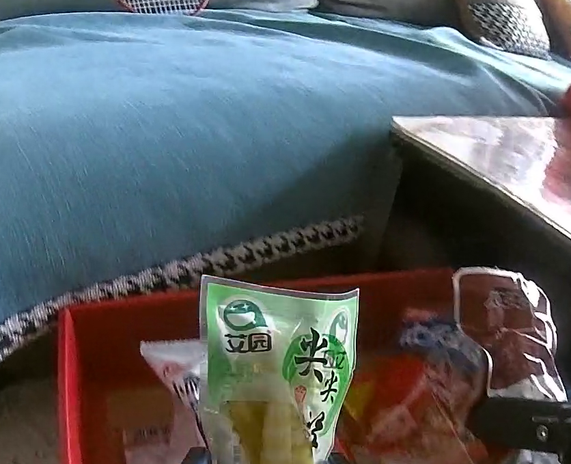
i need the depth for the point at (x=135, y=315)
[centimeters] Number only.
30.2

At what distance from the camera does the point at (x=0, y=441) appear? [centimeters] Number only.
27.0

Give me the depth of the point at (x=449, y=24). [centimeters] Number only.
123.7

